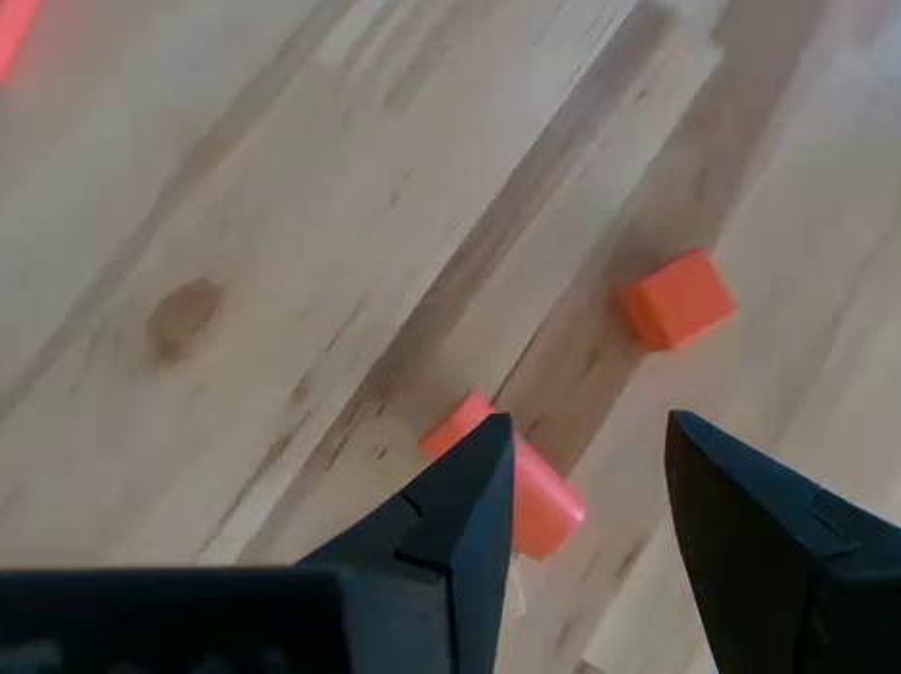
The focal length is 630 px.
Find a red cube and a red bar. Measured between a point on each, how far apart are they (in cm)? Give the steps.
Red cube: pixel (677, 295), depth: about 23.9 cm
Red bar: pixel (535, 502), depth: about 22.7 cm
Difference in the image plane: about 9.3 cm
Depth difference = 23.9 - 22.7 = 1.2 cm
Straight-line distance = sqrt(difference in the image plane^2 + depth difference^2) = sqrt(9.3^2 + 1.2^2) = 9.4 cm
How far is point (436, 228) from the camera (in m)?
0.25
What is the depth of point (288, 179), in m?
0.23
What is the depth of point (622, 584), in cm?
25.6
